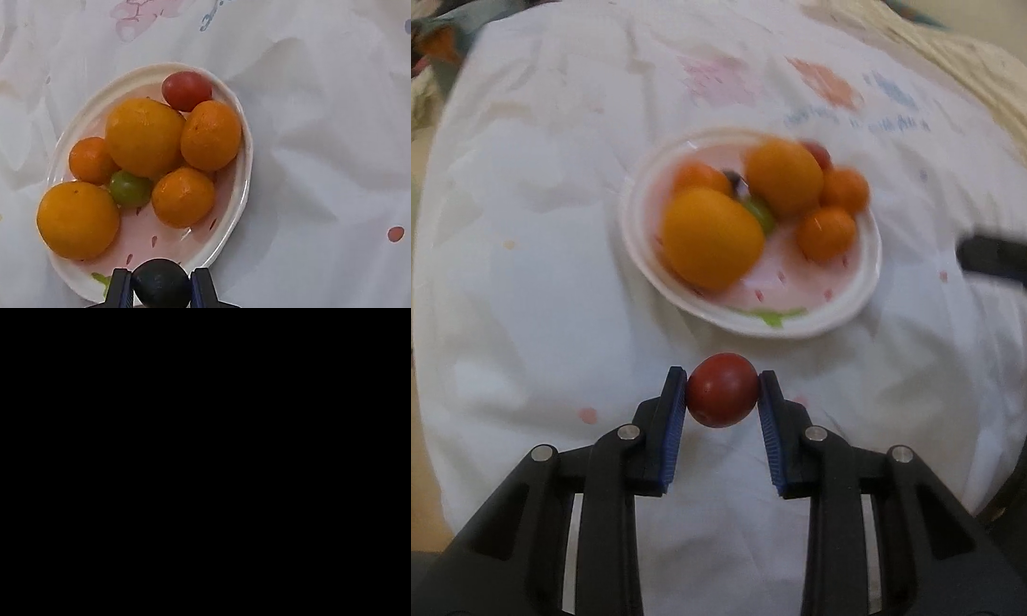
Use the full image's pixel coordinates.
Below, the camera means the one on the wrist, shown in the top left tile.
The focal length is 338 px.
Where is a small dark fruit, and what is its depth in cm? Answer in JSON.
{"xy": [163, 289], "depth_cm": 11.8}
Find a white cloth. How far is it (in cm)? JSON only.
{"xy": [394, 104], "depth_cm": 16.4}
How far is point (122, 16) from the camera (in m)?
0.339
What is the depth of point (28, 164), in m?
0.354
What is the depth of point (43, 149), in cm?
34.8
